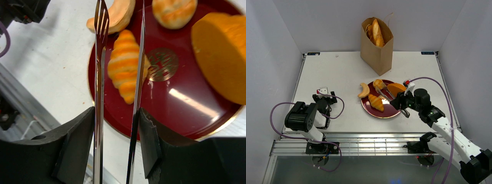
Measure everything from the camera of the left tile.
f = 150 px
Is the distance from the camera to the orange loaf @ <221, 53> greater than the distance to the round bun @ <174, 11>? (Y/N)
N
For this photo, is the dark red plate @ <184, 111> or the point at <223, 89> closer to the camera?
the point at <223, 89>
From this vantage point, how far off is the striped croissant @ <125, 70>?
27.0 cm
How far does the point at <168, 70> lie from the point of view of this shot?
28.7 cm
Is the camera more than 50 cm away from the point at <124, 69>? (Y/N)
N
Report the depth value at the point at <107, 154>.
30.5 cm
